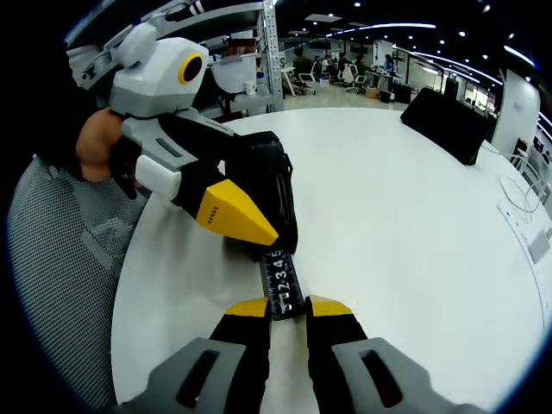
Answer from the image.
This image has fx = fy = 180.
Input: am i right that the spot at (x=356, y=148) is further from camera than the blade @ (x=281, y=281)
Output: Yep.
Input: I want the depth gap: how far behind the spot at (x=196, y=236) is the spot at (x=329, y=64)? Answer in a sentence.
Output: That's about 351.8 cm.
Input: Not the pixel distance, the real one: how far is the spot at (x=280, y=99) from the spot at (x=196, y=236)? Tell me briefly.
Output: About 86.0 cm apart.
Input: Work out how far the spot at (x=284, y=193) is from the camera's viewpoint. Answer in a sentence.
Output: It's roughly 12.0 cm from the lens.
